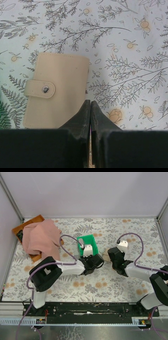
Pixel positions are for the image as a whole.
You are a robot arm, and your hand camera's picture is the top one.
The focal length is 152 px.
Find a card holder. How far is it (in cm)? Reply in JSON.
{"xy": [54, 91], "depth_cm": 19.5}
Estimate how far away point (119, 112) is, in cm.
21.0
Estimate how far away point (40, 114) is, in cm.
19.6
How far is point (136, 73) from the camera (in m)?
0.219
